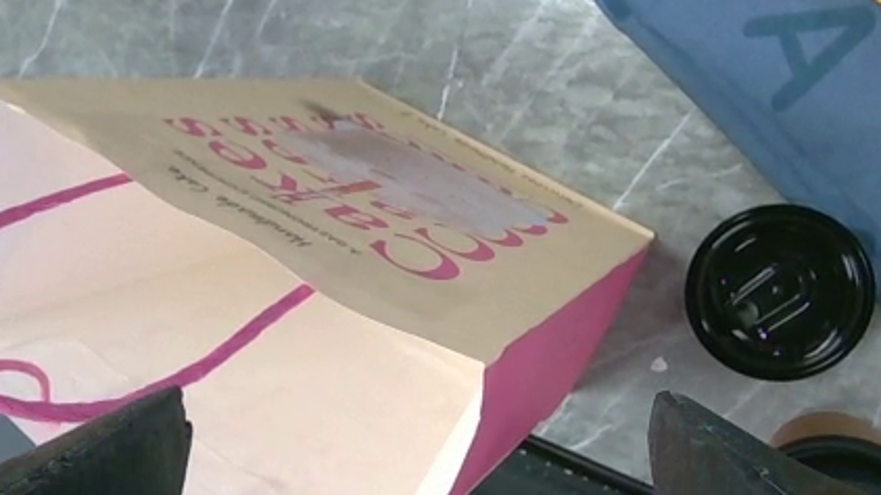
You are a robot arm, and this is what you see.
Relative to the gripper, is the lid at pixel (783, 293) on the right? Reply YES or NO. YES
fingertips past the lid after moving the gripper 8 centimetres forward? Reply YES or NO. NO
